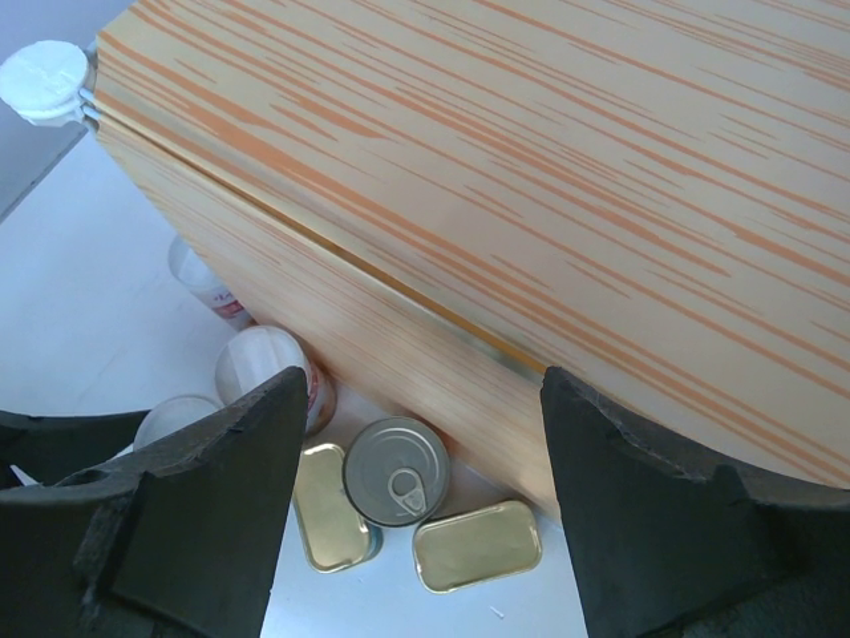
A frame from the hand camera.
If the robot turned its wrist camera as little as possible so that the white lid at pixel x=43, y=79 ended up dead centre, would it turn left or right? Left.
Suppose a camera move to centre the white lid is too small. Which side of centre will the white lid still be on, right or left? Left.
